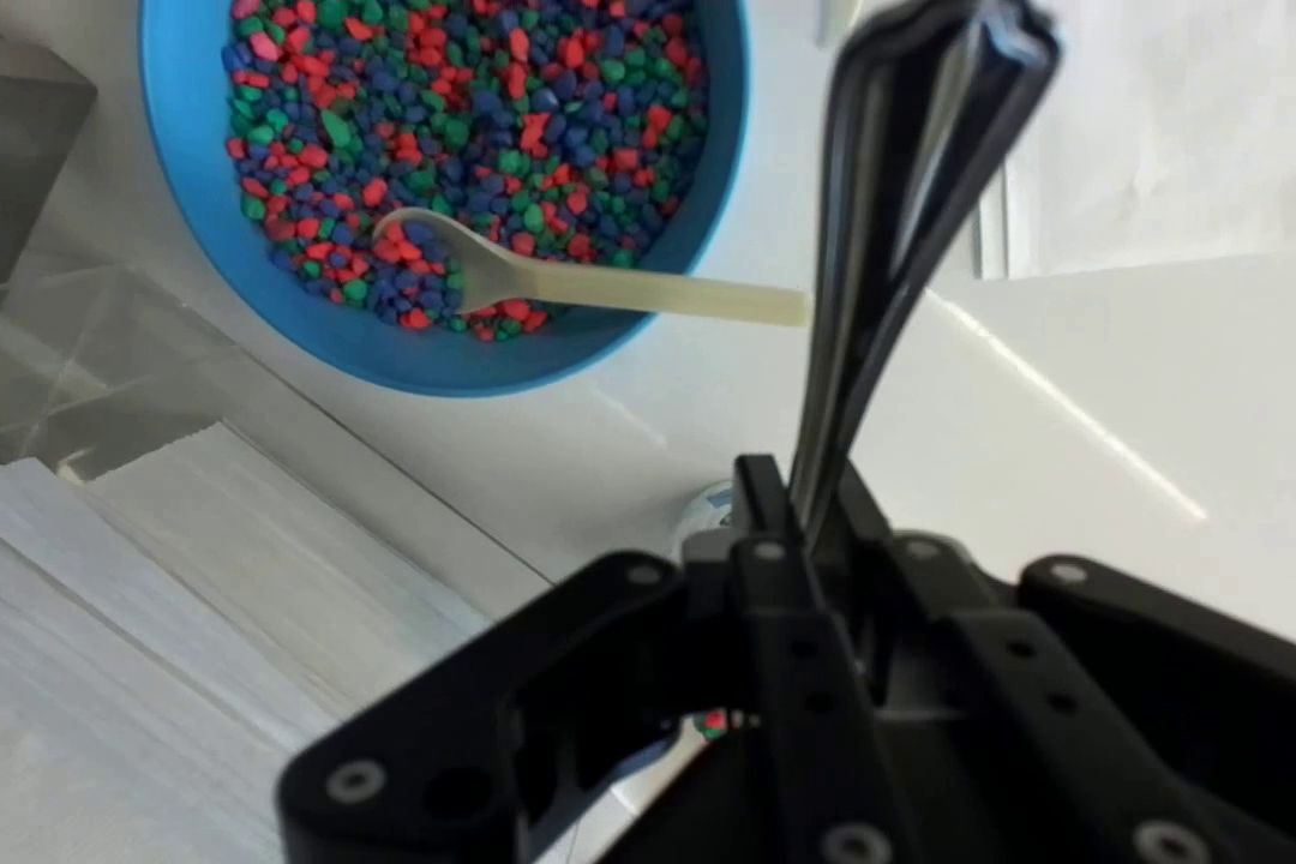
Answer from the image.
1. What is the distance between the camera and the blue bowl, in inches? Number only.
10.4
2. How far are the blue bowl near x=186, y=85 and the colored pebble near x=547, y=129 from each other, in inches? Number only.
4.3
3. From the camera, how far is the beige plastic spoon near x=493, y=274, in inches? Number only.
10.7
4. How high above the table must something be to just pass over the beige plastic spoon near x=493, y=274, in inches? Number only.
3.2
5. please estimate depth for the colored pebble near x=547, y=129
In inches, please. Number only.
10.8
